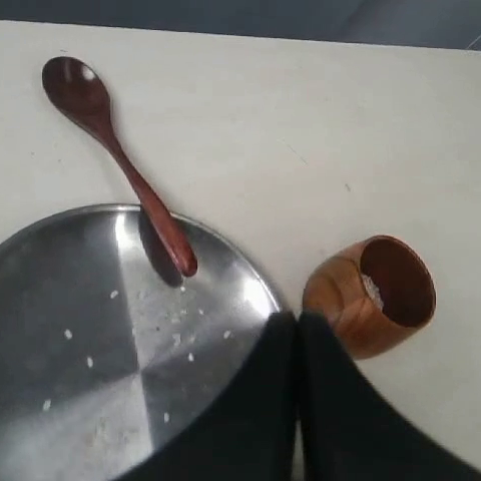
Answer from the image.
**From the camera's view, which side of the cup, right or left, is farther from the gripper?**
Right.

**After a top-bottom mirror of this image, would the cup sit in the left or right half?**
Right.

